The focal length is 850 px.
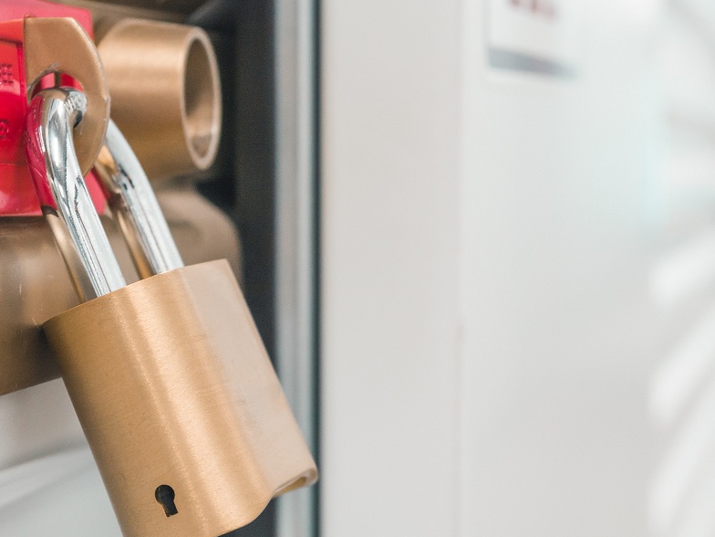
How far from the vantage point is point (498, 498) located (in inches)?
17.7

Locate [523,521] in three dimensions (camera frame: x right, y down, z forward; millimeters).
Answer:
(96, 146, 487)

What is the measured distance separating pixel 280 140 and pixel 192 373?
0.16 m

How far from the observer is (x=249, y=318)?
11.8 inches

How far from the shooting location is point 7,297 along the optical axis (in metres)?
0.28

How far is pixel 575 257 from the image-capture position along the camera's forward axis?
579 millimetres

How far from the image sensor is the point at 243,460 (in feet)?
0.88

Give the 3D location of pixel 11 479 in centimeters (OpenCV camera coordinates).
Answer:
(-12, 8, 30)

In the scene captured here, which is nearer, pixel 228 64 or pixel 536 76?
pixel 228 64

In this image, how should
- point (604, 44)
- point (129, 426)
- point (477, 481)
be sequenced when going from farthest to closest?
point (604, 44)
point (477, 481)
point (129, 426)

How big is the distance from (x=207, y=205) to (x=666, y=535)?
82 centimetres

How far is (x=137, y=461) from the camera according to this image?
10.3 inches

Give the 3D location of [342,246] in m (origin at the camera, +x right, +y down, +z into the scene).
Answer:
(-0.01, -0.01, 0.41)

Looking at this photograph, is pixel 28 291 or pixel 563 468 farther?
pixel 563 468

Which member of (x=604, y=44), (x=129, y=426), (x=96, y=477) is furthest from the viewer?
(x=604, y=44)

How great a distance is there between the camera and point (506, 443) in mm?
456

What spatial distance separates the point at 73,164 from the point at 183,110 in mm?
73

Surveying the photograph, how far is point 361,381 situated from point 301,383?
0.10 feet

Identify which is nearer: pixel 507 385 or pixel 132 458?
pixel 132 458

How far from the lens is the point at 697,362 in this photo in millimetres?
1324

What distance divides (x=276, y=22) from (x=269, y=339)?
0.48 ft

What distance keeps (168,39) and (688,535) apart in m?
1.16

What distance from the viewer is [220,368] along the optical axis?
274 mm
